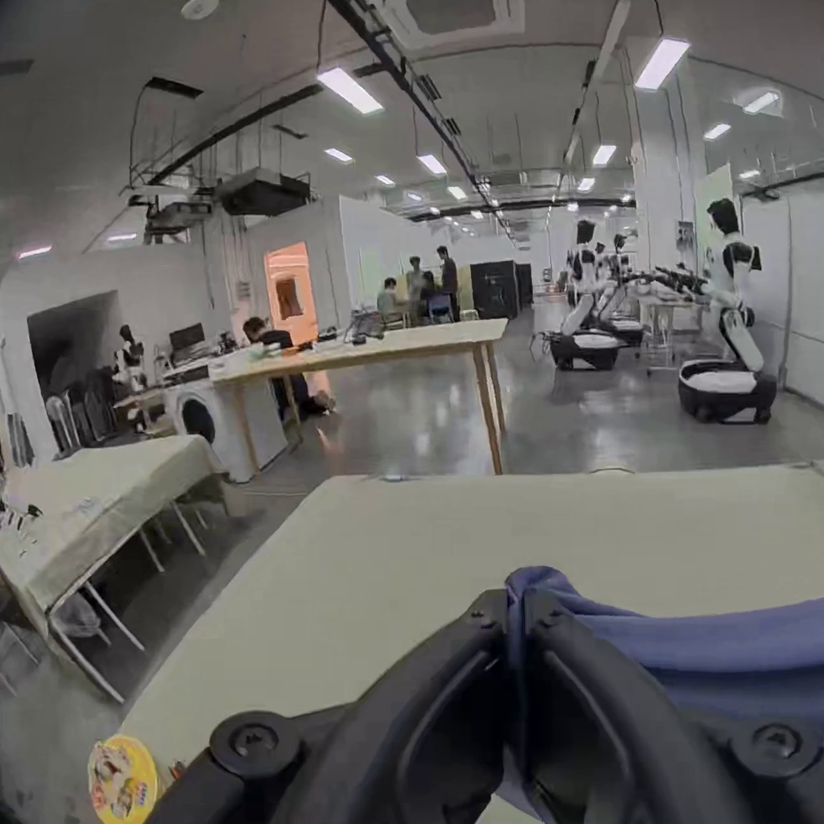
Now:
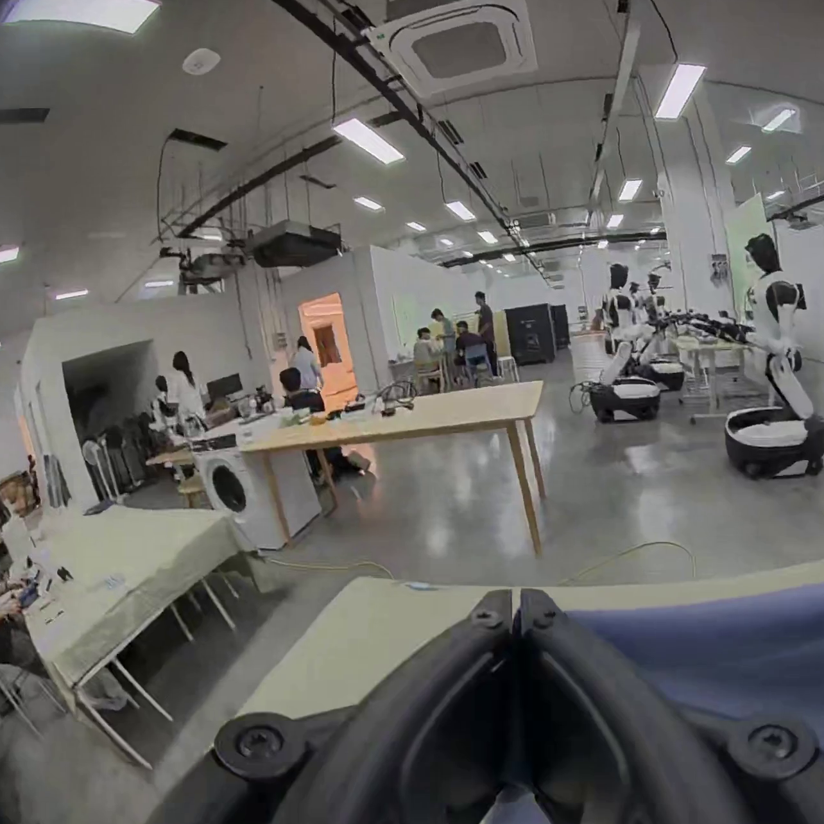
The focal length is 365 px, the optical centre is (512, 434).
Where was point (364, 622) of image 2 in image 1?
[341, 509]
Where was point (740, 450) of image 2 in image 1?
[692, 395]
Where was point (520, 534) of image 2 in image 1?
[481, 463]
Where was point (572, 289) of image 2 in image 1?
[538, 250]
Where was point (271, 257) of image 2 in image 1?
[239, 205]
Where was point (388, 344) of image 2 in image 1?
[352, 294]
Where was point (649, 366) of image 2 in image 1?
[609, 322]
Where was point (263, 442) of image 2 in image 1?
[235, 372]
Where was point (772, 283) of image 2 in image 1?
[730, 243]
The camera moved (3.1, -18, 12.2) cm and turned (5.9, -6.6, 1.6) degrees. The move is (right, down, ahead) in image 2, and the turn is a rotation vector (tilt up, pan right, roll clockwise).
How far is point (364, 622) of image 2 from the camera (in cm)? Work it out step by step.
Match in image 1: (341, 509)
Lens distortion: too large to triangulate
Estimated depth ≈ 84.2 cm
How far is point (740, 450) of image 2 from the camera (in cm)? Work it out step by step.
Match in image 1: (692, 395)
Lens distortion: too large to triangulate
Estimated depth ≈ 207.7 cm
